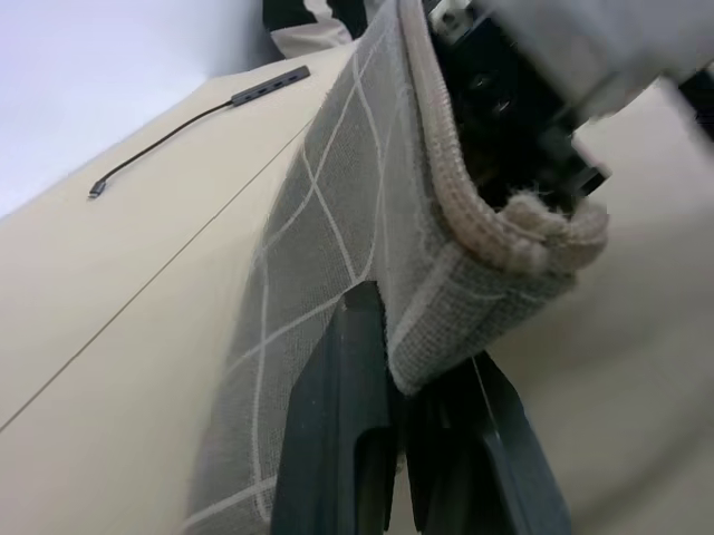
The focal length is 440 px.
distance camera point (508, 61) 10.5 centimeters.
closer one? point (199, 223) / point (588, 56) Point (588, 56), it seems.
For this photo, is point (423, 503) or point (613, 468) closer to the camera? point (423, 503)
